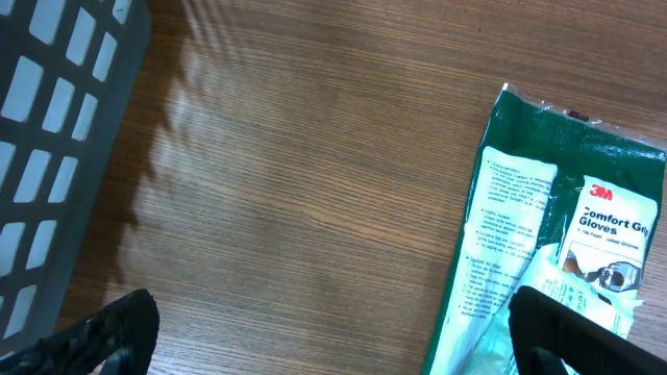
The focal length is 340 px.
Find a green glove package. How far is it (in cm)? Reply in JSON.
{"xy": [566, 194], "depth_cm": 23.1}
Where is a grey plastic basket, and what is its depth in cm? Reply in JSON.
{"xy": [73, 41], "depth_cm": 16.5}
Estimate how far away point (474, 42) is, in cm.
25.3
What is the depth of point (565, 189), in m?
0.232
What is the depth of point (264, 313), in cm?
23.4
